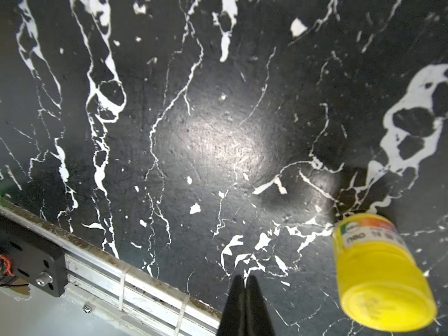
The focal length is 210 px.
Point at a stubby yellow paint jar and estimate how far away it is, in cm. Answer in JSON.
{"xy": [384, 291], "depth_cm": 7.9}
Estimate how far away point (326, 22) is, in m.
0.08
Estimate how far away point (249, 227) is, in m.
0.13
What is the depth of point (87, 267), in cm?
19.8
